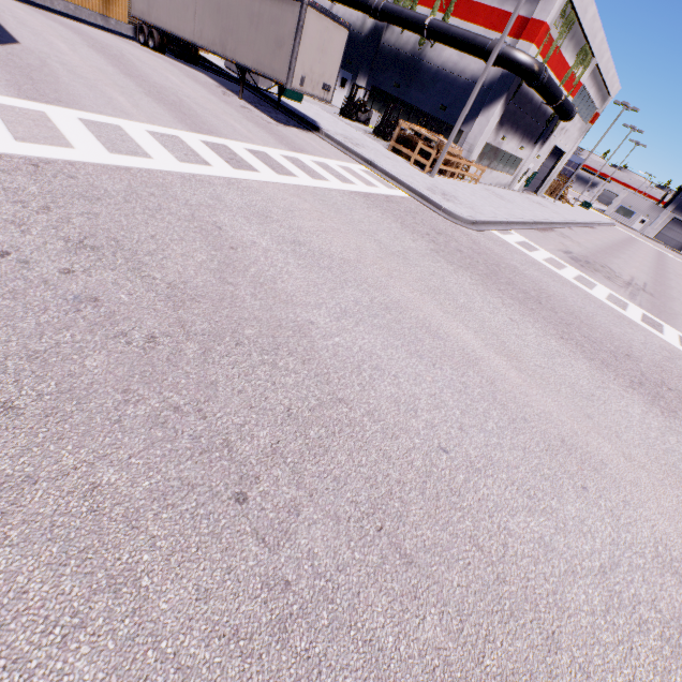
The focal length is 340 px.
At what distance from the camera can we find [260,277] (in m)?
5.51

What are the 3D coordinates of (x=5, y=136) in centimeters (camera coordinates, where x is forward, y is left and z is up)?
(584, 571, 348)

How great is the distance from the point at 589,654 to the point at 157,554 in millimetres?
3714

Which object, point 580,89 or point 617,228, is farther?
point 617,228

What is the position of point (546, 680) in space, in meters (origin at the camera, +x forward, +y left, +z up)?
(2.72, -1.63, -2.69)

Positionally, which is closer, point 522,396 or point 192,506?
point 192,506

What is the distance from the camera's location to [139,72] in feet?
42.3

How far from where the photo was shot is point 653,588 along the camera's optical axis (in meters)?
3.79

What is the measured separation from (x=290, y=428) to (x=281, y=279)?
2910 millimetres

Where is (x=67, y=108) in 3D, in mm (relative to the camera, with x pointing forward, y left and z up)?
(7714, 6169, 5222)

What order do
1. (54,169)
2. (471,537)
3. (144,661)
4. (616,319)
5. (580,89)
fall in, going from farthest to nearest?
(580,89)
(616,319)
(54,169)
(471,537)
(144,661)

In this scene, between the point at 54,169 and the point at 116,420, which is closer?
the point at 116,420

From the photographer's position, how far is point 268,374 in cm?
403

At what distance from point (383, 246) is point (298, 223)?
225 cm

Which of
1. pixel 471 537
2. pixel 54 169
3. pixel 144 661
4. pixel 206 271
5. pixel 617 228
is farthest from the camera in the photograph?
pixel 617 228

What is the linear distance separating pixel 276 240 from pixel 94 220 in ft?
9.44

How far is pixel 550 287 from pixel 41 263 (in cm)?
1315

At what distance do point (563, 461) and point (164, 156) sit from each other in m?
9.72

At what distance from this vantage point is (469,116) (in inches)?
898

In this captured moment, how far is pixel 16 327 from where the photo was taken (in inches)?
129

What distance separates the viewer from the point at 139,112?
9.43 m

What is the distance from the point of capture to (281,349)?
444cm

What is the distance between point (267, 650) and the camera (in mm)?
2244
